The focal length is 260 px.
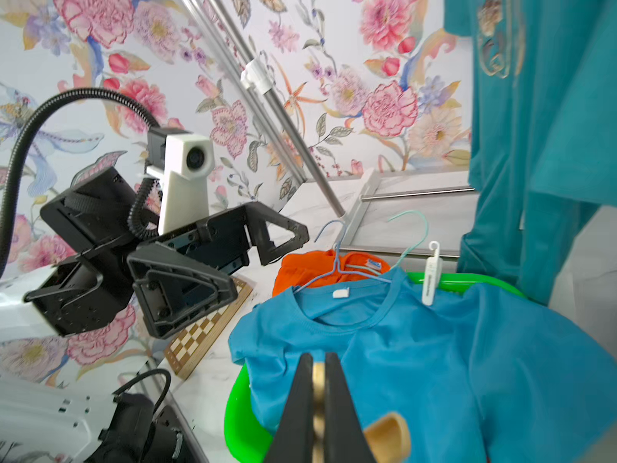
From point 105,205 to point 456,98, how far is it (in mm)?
636

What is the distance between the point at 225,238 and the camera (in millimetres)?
256

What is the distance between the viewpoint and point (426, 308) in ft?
1.077

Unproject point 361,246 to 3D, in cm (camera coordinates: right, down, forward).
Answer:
(11.5, 2.8, 55.1)

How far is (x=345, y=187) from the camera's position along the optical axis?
2.672 feet

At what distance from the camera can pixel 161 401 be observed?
598 millimetres

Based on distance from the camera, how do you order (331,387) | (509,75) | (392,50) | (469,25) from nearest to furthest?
(331,387)
(509,75)
(469,25)
(392,50)

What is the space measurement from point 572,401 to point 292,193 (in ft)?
3.084

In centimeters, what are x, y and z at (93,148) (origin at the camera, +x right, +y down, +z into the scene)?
(-52.5, -19.1, 64.7)

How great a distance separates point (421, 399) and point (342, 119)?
0.668m

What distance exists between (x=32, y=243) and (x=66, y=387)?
0.336m

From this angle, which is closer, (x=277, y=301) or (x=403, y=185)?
(x=277, y=301)

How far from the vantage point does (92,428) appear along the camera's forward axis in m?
0.397

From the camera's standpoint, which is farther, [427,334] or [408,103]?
[408,103]

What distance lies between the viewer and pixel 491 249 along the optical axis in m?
0.369

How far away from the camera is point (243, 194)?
92.2 centimetres

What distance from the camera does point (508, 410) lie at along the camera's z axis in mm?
214

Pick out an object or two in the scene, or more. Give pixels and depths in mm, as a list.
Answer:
- white clothespin [432, 277]: 320 mm
